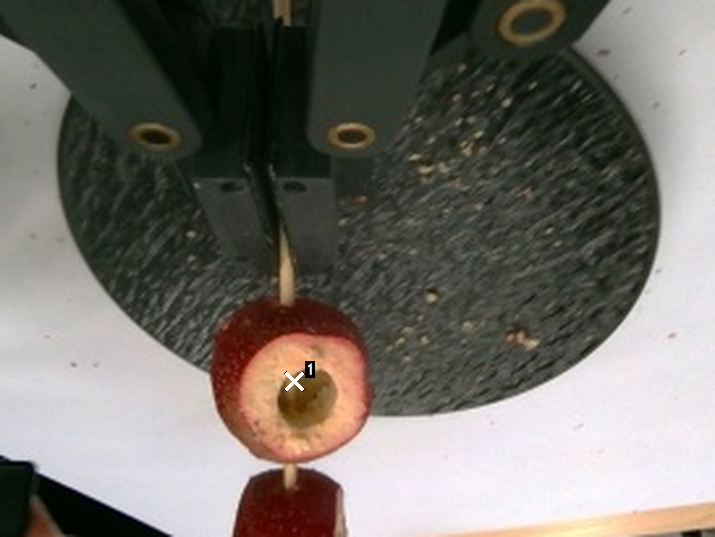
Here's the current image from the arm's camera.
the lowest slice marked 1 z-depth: 10 cm
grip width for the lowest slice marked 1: 3 cm
